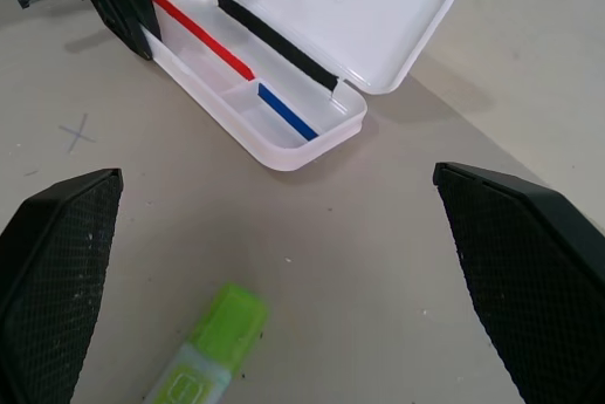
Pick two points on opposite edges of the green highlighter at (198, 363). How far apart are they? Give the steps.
True span ~ 2.5 cm
Edges: (179, 350), (229, 383)
Span in the image = sqrt((229 - 179)**2 + (383 - 350)**2) = 60 px
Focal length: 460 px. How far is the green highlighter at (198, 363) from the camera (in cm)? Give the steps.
Distance = focal length * true span / span in the image = 460 * 2.5 / 60 = 19.2 cm
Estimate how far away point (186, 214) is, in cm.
24.9
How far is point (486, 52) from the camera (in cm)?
36.7
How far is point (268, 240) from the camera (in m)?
0.24
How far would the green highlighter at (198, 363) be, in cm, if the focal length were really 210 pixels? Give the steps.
Distance = focal length * true span / span in the image = 210 * 2.5 / 60 = 8.8 cm
